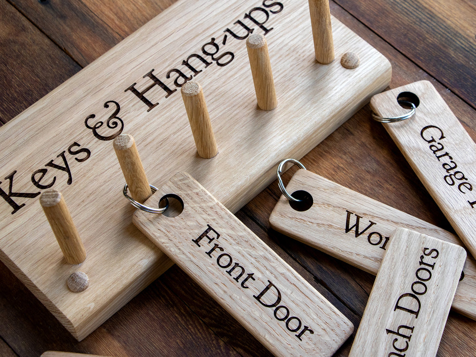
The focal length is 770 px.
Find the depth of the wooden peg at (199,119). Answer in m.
Estimated at 0.417 m.

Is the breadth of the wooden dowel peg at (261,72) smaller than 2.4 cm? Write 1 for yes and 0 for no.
1

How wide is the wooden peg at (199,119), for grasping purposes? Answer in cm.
Just about 1.1 cm.

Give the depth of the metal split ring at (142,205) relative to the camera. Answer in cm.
The camera is 41.7 cm from the metal split ring at (142,205).

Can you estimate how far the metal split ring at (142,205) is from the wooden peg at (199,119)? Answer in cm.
About 5.6 cm, straight-line.

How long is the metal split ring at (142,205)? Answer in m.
About 0.025 m, I think.

